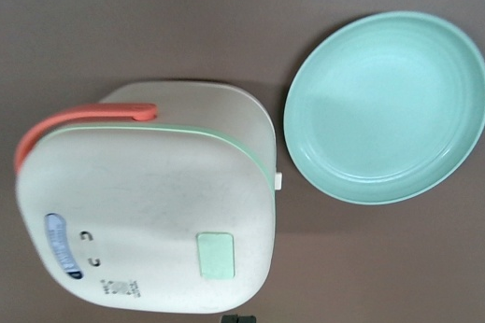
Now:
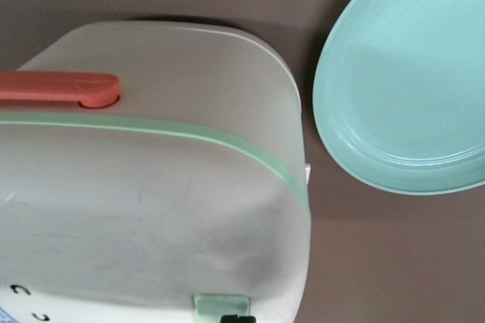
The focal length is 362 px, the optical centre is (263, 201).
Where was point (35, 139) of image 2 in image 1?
[110, 134]
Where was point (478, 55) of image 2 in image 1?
[398, 98]
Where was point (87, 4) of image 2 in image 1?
[130, 73]
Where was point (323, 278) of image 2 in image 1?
[310, 292]
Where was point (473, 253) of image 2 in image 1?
[433, 262]
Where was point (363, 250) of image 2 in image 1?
[340, 263]
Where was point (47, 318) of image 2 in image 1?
[98, 263]
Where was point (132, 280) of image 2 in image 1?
[159, 221]
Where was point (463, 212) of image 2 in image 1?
[416, 223]
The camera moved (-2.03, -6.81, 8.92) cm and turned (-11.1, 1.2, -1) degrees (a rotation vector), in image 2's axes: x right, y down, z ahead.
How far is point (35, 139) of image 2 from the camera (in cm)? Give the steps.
Match in image 1: (110, 134)
Lens distortion: small
Corrected for the turn = (110, 134) rotated by (11.1, -1.2, 1) degrees = (94, 54)
Parallax in y = 54 - 139 = -85 px
Pixels from centre = 54 - 201 = -147 px
Depth = (focal length * move down - pixels from centre * move ahead) / parallax = (362 * (-6.81) - (-147) * 8.92) / (-85) = (-2465.22 - (-1311.24)) / (-85) = -1153.98 / (-85) = 13.6 cm
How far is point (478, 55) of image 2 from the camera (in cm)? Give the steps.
Match in image 1: (398, 98)
Lens distortion: small
Corrected for the turn = (398, 98) rotated by (11.1, -1.2, 1) degrees = (402, 20)
Parallax in x = 402 - 478 = -76 px
Pixels from centre = 402 - 263 = 139 px
Depth = (focal length * move right - pixels from centre * move ahead) / parallax = (362 * (-2.03) - 139 * 8.92) / (-76) = (-734.86 - 1239.88) / (-76) = -1974.74 / (-76) = 26.0 cm
